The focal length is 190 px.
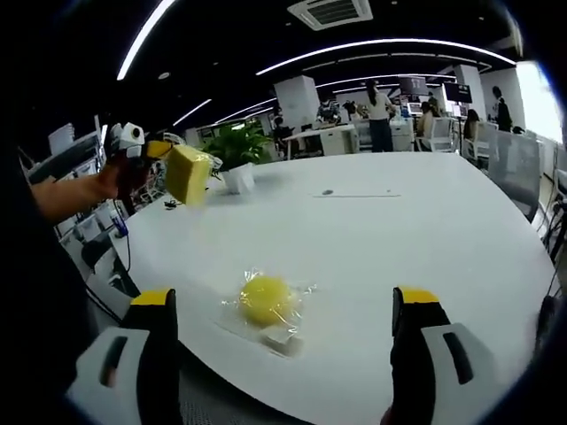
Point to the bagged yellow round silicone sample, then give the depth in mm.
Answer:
(266, 299), 254 mm

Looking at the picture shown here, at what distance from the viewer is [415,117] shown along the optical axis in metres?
2.288

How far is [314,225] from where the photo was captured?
0.480m

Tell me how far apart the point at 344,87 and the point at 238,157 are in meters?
6.435

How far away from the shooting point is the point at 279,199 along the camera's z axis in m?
0.691

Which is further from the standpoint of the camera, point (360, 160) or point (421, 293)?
point (360, 160)

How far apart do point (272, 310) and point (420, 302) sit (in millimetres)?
214

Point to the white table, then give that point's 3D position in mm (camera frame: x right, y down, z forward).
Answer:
[425,231], at (313, 50, 326)

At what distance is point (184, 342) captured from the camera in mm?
230

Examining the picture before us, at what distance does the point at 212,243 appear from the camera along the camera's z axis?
20.75 inches

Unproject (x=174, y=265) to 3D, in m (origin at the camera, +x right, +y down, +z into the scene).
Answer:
(-0.323, 0.164, 0.458)

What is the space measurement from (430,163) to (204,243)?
0.991 m

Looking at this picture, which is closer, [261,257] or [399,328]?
[399,328]

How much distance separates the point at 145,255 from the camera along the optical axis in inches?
21.77

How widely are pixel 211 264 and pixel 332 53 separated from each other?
5132 mm

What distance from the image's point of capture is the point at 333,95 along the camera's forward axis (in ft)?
18.146

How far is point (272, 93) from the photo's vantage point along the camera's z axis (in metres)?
5.190

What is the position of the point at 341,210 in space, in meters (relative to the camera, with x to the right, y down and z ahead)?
(0.160, 0.003, 0.511)

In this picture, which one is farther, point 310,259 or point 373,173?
point 373,173

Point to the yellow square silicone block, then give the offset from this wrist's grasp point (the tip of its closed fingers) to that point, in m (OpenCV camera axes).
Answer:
(189, 173), offset (-0.159, -0.110, 0.130)
